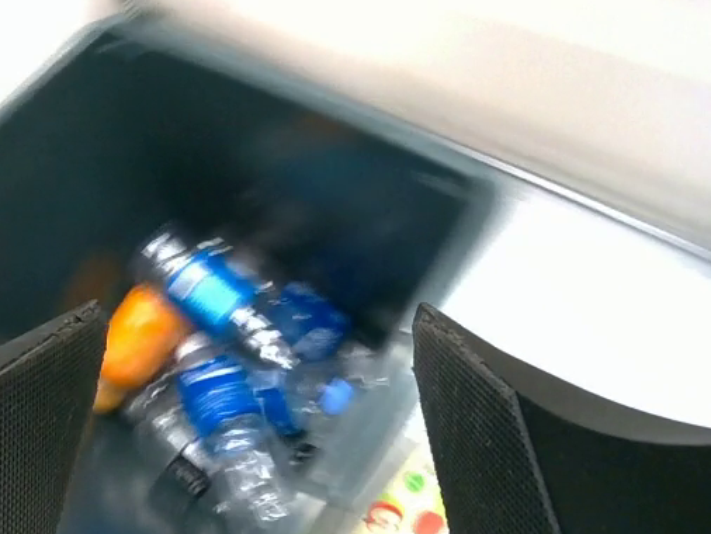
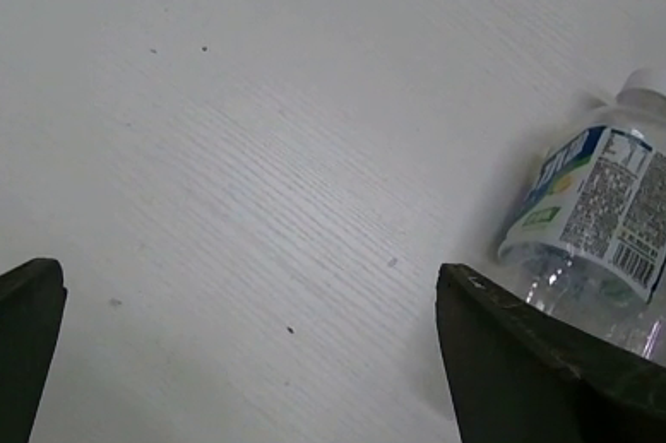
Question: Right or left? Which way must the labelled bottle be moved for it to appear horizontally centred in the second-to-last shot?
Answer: right

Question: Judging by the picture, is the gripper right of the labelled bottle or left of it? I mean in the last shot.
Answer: left

